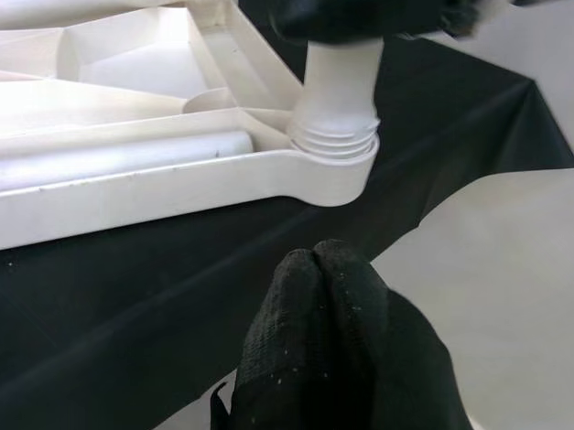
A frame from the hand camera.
### Checking: how far is point [477, 110] from my camera right now in centimeters? Tell me briefly.
Roughly 37.8 cm from the viewpoint.

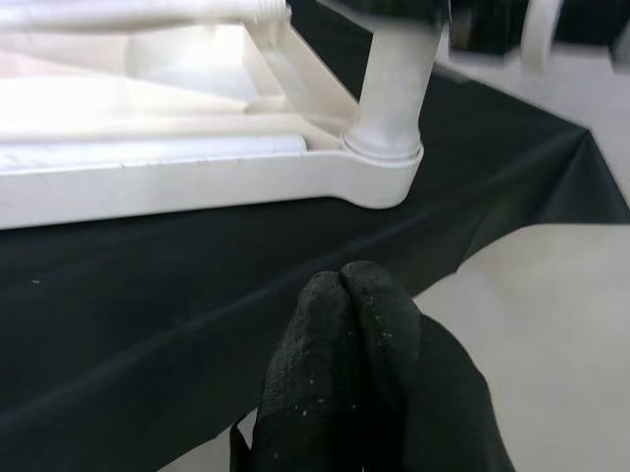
### Checking: how far is point [156, 322] from my camera right now in centimeters? Tell me briefly.
Roughly 19.5 cm from the viewpoint.

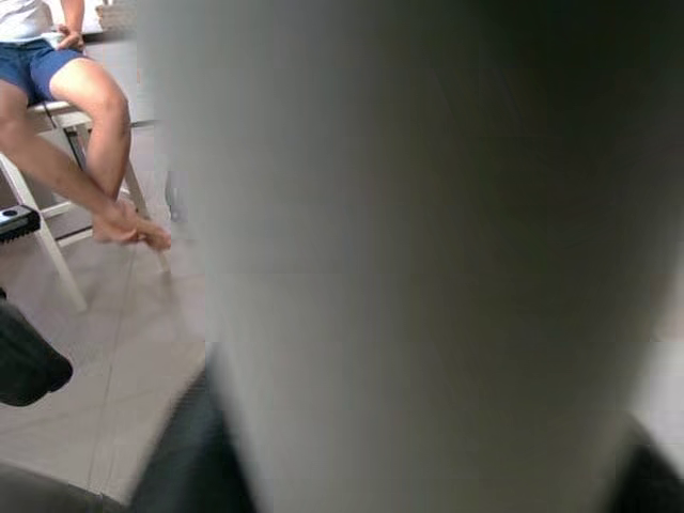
### Checking: how far is point [162, 53] from my camera right now in centimeters? Tell me briefly.
Roughly 5.2 cm from the viewpoint.

